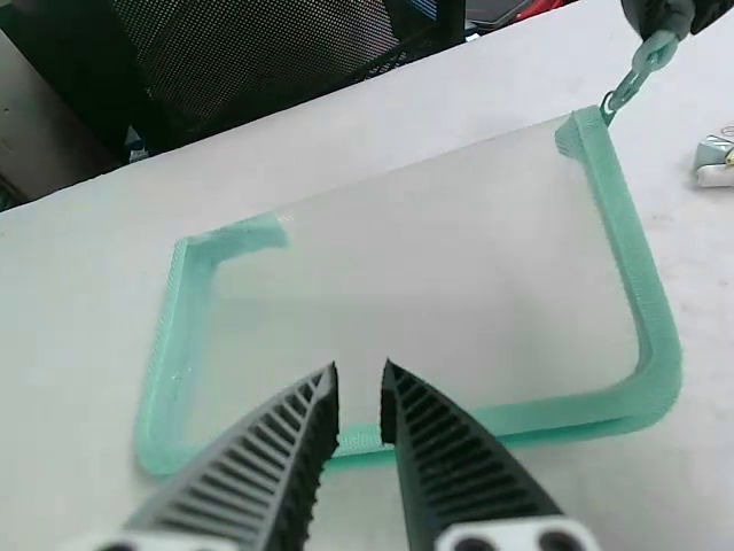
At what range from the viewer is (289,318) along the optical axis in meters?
0.31

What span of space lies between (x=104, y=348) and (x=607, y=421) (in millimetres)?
272

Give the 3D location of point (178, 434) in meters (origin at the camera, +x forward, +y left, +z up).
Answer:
(0.270, 0.099, -0.081)

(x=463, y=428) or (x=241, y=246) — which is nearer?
(x=463, y=428)

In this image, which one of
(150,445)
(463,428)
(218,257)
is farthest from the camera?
(218,257)

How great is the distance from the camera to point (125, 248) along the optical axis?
37.0cm

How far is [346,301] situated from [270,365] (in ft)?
0.19

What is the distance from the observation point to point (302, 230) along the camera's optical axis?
1.178 feet

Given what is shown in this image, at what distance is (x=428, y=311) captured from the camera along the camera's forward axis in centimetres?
28.5

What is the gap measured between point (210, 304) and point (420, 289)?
0.448 ft

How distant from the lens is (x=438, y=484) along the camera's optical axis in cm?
9.0

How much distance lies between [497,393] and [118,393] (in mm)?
199

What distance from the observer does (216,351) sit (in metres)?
0.31

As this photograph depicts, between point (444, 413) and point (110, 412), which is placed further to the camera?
point (110, 412)

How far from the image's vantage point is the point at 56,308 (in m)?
0.35

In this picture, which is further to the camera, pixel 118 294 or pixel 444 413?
pixel 118 294

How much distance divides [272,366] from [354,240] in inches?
3.93

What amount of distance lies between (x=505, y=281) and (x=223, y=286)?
180 mm

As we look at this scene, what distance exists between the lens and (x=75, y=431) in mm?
272

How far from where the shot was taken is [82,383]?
0.29 m

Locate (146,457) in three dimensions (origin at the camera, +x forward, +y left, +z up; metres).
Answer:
(0.258, 0.110, -0.088)

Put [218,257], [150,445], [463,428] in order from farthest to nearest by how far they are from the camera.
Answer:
1. [218,257]
2. [150,445]
3. [463,428]

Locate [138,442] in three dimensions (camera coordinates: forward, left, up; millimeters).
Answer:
(265, 118, -83)
